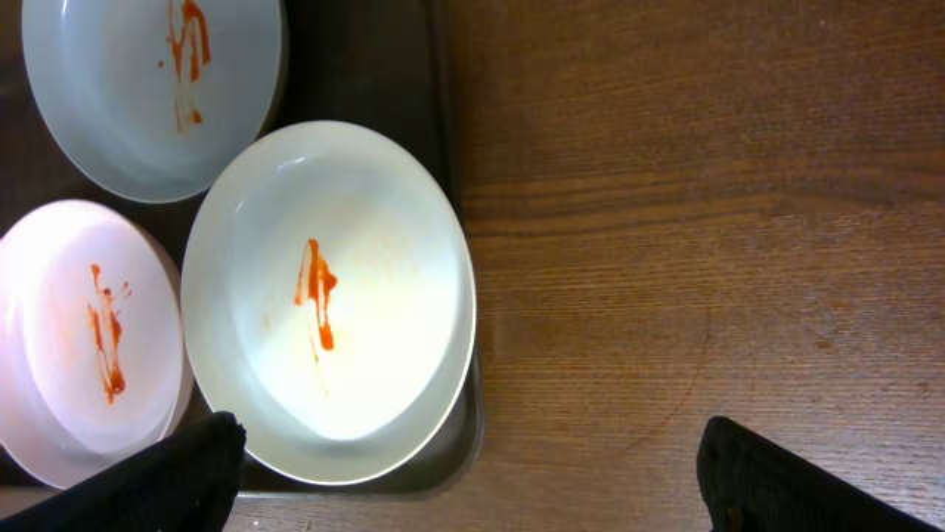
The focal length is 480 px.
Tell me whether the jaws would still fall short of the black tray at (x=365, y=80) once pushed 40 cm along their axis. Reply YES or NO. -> NO
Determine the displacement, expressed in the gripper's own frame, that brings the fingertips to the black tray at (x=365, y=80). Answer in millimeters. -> 61 mm left, 53 mm up, 222 mm forward
